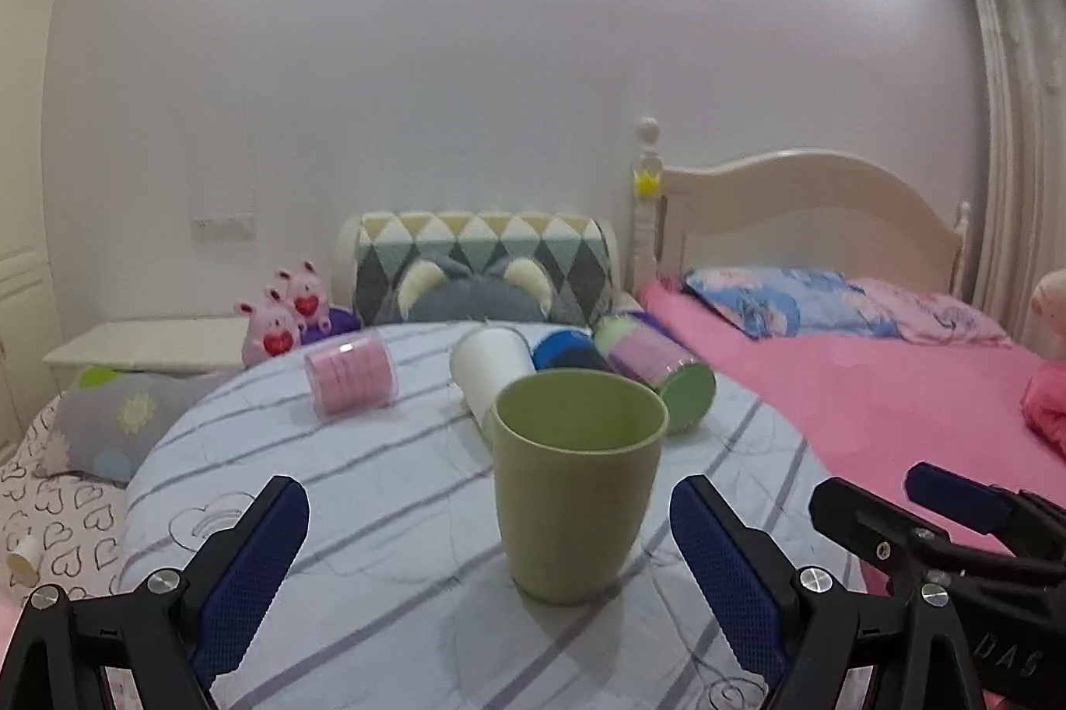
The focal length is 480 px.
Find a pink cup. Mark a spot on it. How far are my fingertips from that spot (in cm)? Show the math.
Where the fingertips would meet: pixel (485, 472), depth ~ 13.1 cm
Pink cup: pixel (351, 373), depth ~ 38.6 cm
Forward = object depth - fingertip depth = 38.6 - 13.1 = 25.5 cm
Right of the fingertips ~ -11.2 cm
Down from the fingertips ~ -1.3 cm
Distance = sqrt(forward**2 + right**2 + down**2) = sqrt(25.5**2 + (-11.2)**2 + (-1.3)**2) = 27.9 cm
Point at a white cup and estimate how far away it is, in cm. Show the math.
Pixel: (489, 359)
Edges: (463, 393), (532, 356)
Apparent span = sqrt((532 - 463)**2 + (393 - 356)**2) = 78 px
Real span ~ 6.2 cm
Depth = focal length * real span / apparent span = 480 * 6.2 / 78 = 38.2 cm
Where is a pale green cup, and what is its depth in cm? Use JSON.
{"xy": [559, 500], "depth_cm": 18.4}
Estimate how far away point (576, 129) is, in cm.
124.8
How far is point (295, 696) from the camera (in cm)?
15.1
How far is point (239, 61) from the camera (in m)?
1.126
